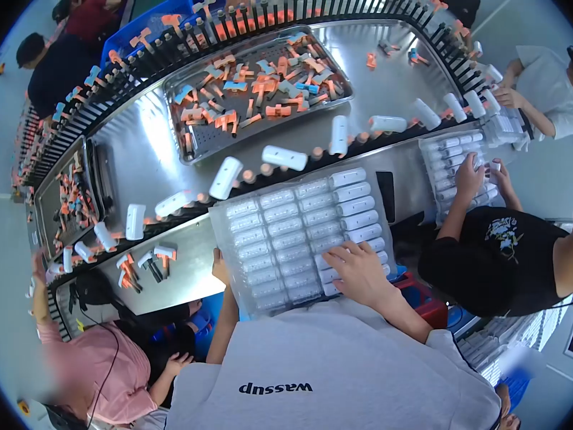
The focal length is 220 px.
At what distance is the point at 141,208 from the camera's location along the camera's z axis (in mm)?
403

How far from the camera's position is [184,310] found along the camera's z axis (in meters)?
1.12

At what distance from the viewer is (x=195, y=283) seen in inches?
25.51

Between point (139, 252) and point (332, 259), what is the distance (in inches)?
25.31

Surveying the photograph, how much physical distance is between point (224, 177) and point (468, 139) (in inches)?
32.41

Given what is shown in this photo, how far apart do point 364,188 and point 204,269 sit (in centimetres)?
52.0

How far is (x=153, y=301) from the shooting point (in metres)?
0.65

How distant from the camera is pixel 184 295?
64.9cm

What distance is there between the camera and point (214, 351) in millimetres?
406

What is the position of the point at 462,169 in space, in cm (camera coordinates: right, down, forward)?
(46.1, -12.0, 43.1)

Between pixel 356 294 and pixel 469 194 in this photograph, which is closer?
pixel 356 294

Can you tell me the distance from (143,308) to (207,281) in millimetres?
338

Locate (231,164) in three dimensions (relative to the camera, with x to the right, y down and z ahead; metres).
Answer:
(-0.099, -0.091, 0.380)

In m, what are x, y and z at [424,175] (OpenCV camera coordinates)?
(0.462, -0.134, 0.626)

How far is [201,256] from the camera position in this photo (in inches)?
25.58

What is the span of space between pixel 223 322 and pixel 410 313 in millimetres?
416

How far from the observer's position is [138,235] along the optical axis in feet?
1.30

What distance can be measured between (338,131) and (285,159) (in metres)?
0.11

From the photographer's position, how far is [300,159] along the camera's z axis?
37.8 centimetres
